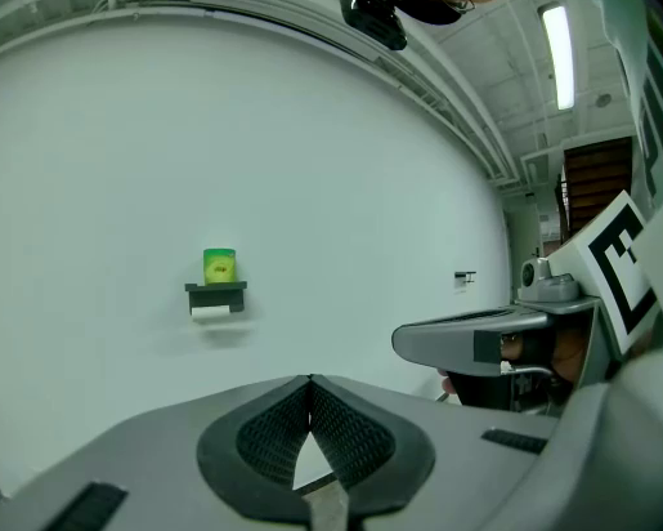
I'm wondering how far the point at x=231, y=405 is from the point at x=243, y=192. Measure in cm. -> 67.3 cm
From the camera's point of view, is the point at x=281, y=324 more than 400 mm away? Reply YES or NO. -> YES
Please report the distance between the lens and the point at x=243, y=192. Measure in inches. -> 23.7 in
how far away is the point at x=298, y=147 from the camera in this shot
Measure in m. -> 0.724 m
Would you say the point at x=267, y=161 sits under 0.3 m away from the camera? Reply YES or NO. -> NO
